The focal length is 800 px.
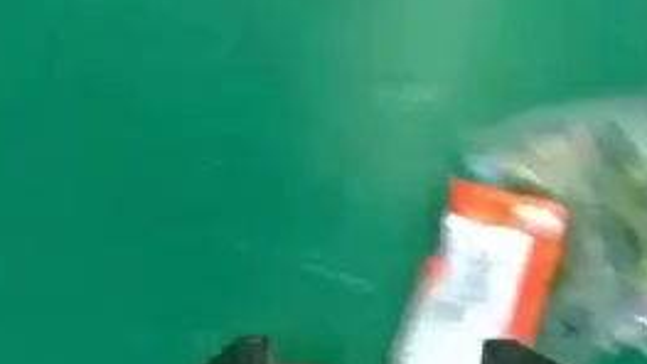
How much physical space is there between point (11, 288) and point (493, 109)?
0.15 m

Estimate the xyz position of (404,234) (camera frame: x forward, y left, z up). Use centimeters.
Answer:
(23.4, -2.4, -1.6)

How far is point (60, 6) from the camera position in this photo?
0.22 m

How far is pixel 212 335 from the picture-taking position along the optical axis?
231mm

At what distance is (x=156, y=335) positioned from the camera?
0.752 ft

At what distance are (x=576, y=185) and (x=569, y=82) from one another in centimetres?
3.0

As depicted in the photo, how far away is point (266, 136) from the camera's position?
0.743ft

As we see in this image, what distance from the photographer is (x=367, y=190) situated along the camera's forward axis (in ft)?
0.76

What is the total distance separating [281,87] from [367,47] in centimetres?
2.7

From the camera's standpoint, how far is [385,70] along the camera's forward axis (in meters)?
0.23

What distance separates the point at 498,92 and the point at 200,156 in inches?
3.43

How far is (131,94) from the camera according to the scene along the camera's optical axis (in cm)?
22.1

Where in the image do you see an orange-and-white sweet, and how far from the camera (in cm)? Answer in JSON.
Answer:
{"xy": [461, 316], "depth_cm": 22.0}

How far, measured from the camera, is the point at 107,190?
223mm

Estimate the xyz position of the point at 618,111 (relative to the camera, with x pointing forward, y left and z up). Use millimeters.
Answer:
(233, -85, 20)
